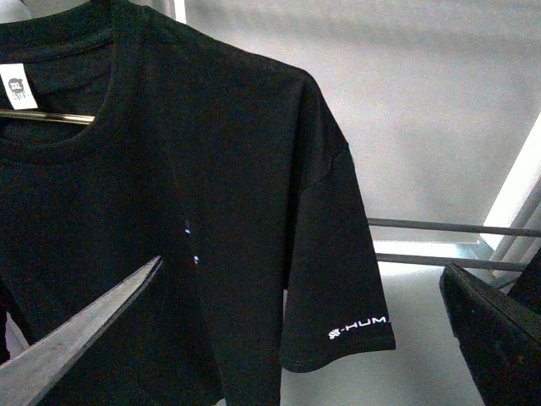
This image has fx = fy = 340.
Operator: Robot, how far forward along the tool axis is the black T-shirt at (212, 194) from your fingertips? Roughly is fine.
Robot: around 19 centimeters
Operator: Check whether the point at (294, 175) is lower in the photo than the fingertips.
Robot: no
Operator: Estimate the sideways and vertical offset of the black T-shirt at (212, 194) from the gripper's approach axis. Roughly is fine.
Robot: 6 centimeters left, 7 centimeters down
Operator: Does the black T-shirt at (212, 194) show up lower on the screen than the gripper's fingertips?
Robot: no
